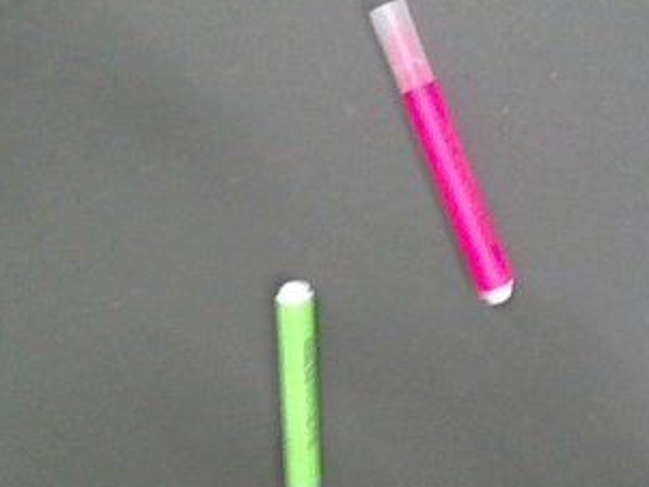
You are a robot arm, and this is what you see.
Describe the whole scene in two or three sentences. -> Two pen-shaped markers rest on a plain dark grey surface. The pink one, with a translucent cap and a white end, lies at a slant in the upper right, while the green one, also with a white end, stands nearly upright in the frame and is cut off by the bottom edge. The rest of the surface is mostly empty, and the picture is slightly blurry.
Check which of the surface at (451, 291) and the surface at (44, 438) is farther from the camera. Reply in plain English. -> It would be the surface at (44, 438).
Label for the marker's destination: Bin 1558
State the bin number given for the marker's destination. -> The marker should go to bin 1558.
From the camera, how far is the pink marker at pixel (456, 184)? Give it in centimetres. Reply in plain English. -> About 34.5 cm from the camera.
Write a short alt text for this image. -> Two markers on a dark grey surface
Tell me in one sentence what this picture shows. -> A bright pink marker and a green marker lie apart on a plain dark grey surface.
